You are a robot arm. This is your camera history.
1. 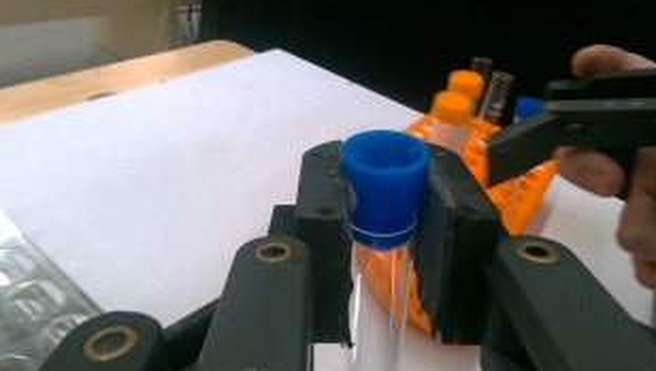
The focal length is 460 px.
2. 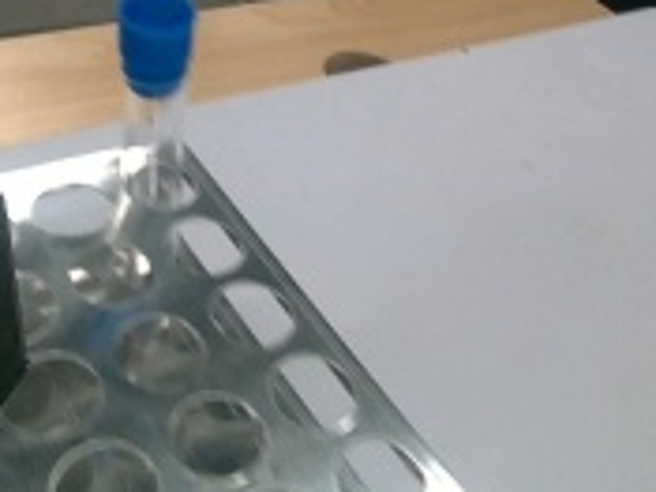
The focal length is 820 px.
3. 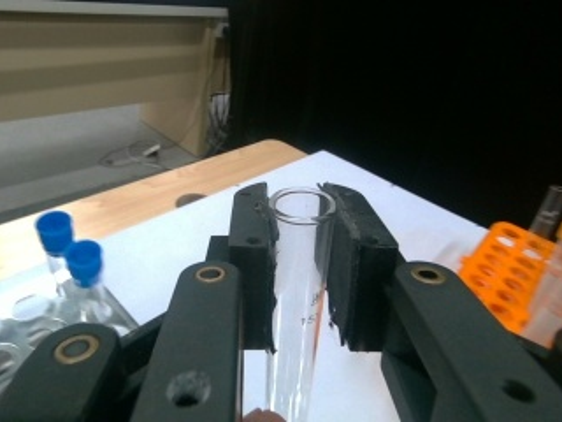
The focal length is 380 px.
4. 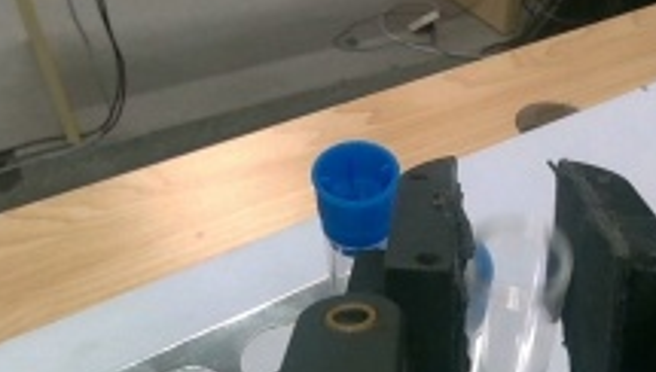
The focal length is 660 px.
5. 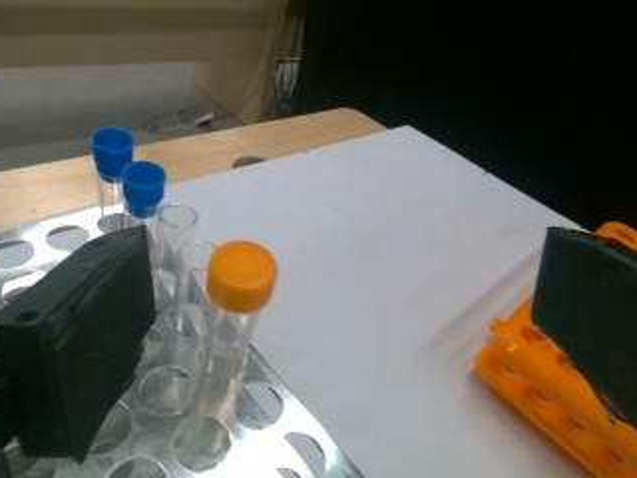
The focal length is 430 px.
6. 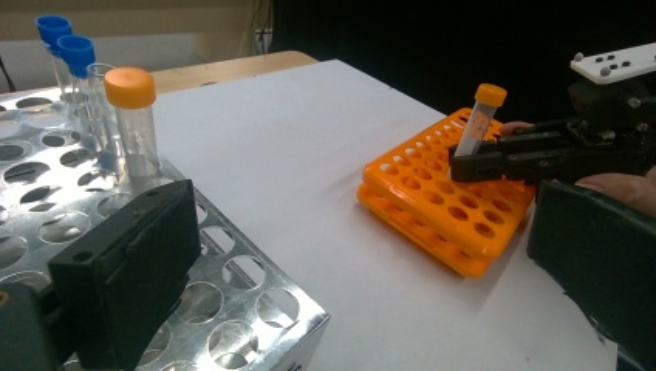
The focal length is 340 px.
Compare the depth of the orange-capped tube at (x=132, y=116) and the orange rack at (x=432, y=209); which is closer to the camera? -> orange-capped tube
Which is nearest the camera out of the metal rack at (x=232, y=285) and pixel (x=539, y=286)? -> metal rack at (x=232, y=285)
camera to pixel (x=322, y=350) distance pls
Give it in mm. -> 209
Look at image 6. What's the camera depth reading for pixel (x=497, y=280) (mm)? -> 285
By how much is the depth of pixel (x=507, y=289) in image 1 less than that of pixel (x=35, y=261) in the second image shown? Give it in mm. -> 112
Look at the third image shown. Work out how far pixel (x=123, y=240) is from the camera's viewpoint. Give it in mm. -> 360
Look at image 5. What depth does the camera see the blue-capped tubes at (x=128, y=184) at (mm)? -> 158
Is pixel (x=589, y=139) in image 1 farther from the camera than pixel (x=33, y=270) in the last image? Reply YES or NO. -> YES.
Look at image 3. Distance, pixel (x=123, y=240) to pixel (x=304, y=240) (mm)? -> 312
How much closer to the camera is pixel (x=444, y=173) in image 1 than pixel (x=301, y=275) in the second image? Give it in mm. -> 206
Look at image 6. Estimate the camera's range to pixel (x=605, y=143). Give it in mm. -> 250
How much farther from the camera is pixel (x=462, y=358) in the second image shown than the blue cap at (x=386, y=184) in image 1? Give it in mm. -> 197
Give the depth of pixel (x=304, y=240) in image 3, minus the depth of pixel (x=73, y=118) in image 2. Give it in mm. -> -272
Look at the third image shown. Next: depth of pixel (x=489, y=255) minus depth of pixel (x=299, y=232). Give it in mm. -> 278
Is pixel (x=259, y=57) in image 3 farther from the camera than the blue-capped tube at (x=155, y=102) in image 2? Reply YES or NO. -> YES.
